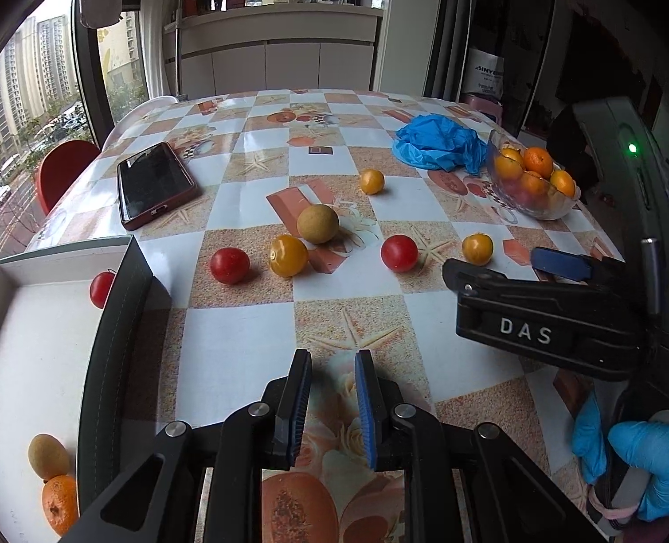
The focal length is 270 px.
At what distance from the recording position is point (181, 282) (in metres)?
0.150

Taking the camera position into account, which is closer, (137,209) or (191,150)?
(137,209)

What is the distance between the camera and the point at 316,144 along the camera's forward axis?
277 mm

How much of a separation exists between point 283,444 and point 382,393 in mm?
39

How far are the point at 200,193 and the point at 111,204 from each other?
107mm

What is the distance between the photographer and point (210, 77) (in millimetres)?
1083

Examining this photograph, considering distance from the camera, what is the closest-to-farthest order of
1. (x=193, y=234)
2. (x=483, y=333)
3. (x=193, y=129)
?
(x=483, y=333)
(x=193, y=234)
(x=193, y=129)

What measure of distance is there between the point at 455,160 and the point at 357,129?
5.13 inches

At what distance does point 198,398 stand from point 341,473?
74 mm

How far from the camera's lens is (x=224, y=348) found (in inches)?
4.95

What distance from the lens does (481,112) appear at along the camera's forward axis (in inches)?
49.84

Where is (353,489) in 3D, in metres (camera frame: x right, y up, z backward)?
(0.008, -0.091, -0.088)

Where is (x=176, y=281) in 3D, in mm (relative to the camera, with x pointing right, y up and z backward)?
(-98, -5, -150)

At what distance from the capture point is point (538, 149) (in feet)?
0.737

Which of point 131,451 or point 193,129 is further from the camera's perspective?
point 193,129

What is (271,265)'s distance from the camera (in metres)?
0.148

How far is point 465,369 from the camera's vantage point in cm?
12.7

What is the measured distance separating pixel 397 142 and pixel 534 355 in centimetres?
25.9

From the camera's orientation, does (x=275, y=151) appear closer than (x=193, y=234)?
No

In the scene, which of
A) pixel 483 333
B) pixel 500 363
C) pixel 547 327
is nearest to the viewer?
pixel 547 327

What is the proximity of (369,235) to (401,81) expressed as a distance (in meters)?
1.430

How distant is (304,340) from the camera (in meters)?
0.133

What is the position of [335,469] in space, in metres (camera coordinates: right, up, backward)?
(0.001, -0.084, -0.094)
